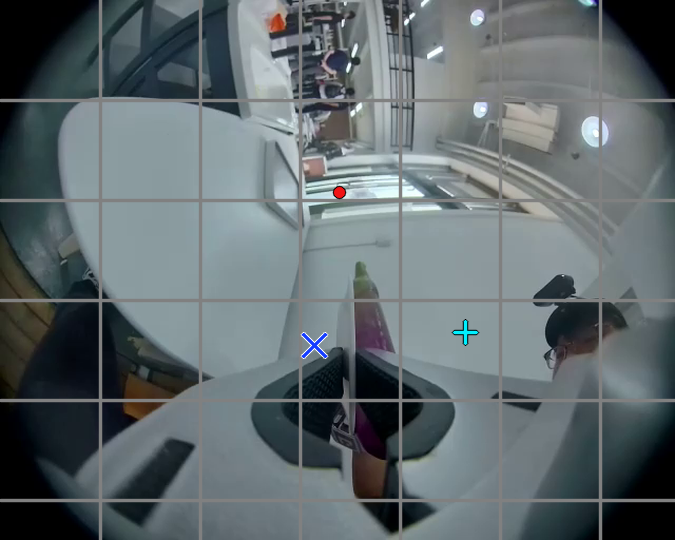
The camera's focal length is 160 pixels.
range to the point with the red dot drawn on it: 255.7 cm
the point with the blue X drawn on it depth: 63.9 cm
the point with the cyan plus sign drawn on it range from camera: 60.2 cm
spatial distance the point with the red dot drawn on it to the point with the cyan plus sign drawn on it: 260.1 cm
